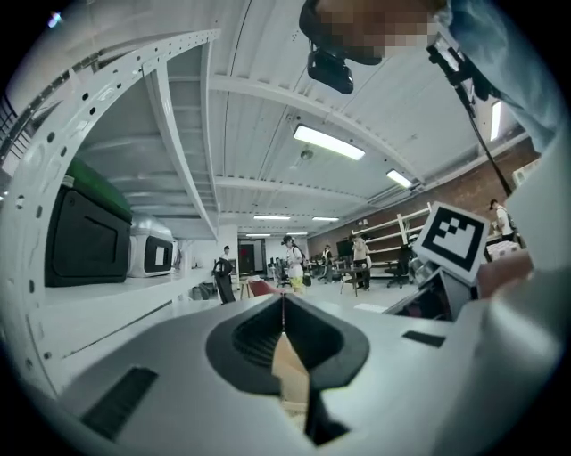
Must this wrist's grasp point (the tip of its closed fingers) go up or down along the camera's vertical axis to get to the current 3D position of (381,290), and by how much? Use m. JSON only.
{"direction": "down", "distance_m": 1.463}

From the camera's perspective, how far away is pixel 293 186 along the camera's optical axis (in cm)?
312.5

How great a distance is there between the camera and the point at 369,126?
1547 millimetres

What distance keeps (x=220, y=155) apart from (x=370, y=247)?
528.6cm

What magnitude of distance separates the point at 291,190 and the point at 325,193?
1006mm

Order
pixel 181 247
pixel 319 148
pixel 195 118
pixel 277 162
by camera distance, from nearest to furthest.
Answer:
1. pixel 195 118
2. pixel 181 247
3. pixel 319 148
4. pixel 277 162

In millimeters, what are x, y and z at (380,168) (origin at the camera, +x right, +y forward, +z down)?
(2287, 2532, -1387)

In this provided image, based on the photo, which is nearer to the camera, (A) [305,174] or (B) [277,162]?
(B) [277,162]

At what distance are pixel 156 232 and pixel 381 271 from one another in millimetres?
5329

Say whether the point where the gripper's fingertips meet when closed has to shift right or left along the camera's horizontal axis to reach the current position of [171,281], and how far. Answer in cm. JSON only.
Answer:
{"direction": "left", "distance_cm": 32.4}

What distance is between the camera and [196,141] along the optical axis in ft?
2.261

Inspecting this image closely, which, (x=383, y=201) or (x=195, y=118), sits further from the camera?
(x=383, y=201)

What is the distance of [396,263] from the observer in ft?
10.601

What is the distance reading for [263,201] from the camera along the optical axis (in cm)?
384.0

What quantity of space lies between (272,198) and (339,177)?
171.6cm

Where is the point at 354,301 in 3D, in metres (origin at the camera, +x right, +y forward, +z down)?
(1.563, 2.449, 1.554)

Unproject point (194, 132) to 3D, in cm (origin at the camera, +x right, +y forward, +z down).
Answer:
(-51.7, 62.1, -58.2)

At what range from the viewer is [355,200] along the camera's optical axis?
386.9 centimetres

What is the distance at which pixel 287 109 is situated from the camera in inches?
54.11

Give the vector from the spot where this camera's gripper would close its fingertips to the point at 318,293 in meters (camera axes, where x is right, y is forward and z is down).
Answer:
(1.030, 3.393, 1.777)

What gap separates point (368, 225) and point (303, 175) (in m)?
3.432

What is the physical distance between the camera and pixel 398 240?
3468 mm

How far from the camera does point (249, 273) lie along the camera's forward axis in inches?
198.08

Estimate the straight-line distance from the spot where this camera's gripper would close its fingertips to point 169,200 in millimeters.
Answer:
861

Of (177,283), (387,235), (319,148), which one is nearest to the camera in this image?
(177,283)

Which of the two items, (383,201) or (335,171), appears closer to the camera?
(335,171)

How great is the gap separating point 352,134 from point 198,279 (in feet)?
8.565
